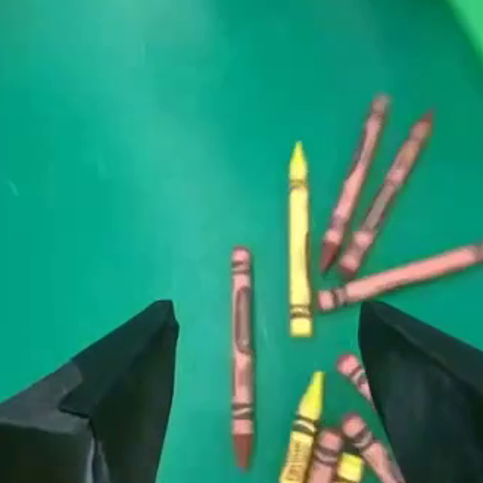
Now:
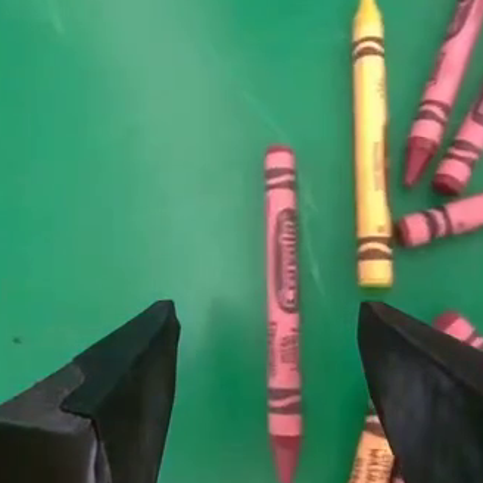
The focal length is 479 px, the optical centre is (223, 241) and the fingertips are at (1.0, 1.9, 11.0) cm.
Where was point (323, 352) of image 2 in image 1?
[266, 380]
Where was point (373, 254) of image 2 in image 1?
[299, 315]
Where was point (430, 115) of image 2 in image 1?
[335, 227]
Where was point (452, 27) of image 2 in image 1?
[348, 171]
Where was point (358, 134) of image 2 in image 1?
[291, 239]
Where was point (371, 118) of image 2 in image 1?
[299, 228]
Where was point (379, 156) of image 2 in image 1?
[303, 253]
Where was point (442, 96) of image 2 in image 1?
[342, 214]
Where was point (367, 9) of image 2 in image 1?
[297, 159]
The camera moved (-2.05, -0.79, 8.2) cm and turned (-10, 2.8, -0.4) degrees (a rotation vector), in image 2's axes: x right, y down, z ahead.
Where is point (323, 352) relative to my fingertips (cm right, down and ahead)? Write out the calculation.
In image 1: (266, 380)
Lens distortion: small
Without the rotation = (266, 380) rotated by (10, -2.8, 0.4) degrees = (241, 293)
Shift in x = 241 - 323 = -82 px
Pixels from centre = 241 - 223 = 18 px
Depth = (focal length × move right - pixels from centre × move ahead) / shift = (479 × (-2.05) - 18 × 8.2) / (-82) = (-981.95 - 147.6) / (-82) = -1129.55 / (-82) = 13.8 cm
Right of the camera = (x - centre x) × depth / focal length = (323 - 223) × 13.8 / 479 = 2.9 cm
Down from the camera = (y - centre y) × depth / focal length = (352 - 241) × 13.8 / 479 = 3.2 cm
Offset = (right, down, depth) - fingertips = (2.9, 3.2, 13.8) - (1.0, 1.9, 11.0) = (1.9, 1.3, 2.8) cm
Would closing now pinch that exact spot? no
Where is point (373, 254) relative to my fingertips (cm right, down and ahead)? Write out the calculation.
In image 1: (299, 315)
Lens distortion: small
Without the rotation = (299, 315) rotated by (10, -2.8, 0.4) degrees = (274, 231)
Shift in x = 274 - 373 = -99 px
Pixels from centre = 274 - 223 = 51 px
Depth = (focal length × move right - pixels from centre × move ahead) / shift = (479 × (-2.05) - 51 × 8.2) / (-99) = (-981.95 - 418.2) / (-99) = -1400.15 / (-99) = 14.1 cm
Right of the camera = (x - centre x) × depth / focal length = (373 - 223) × 14.1 / 479 = 4.4 cm
Down from the camera = (y - centre y) × depth / focal length = (254 - 241) × 14.1 / 479 = 0.4 cm
Offset = (right, down, depth) - fingertips = (4.4, 0.4, 14.1) - (1.0, 1.9, 11.0) = (3.4, -1.5, 3.1) cm
Would closing now pinch that exact spot? no
